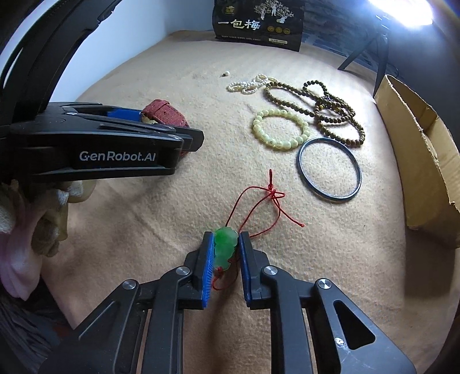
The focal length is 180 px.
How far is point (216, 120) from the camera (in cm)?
18.3
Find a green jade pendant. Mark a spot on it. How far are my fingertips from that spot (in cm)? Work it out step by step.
Where the fingertips would meet: at (227, 240), depth ≈ 12.9 cm
Green jade pendant: at (226, 238), depth ≈ 11.7 cm
Ahead = object depth - fingertip depth = 11.7 - 12.9 = -1.2 cm
Right of the fingertips ≈ -0.1 cm
Down from the fingertips ≈ -0.5 cm
Distance = sqrt(ahead^2 + right^2 + down^2) = sqrt((-1.2)^2 + (-0.1)^2 + (-0.5)^2) = 1.3 cm
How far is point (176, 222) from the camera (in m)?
0.132
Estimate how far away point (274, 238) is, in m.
0.121
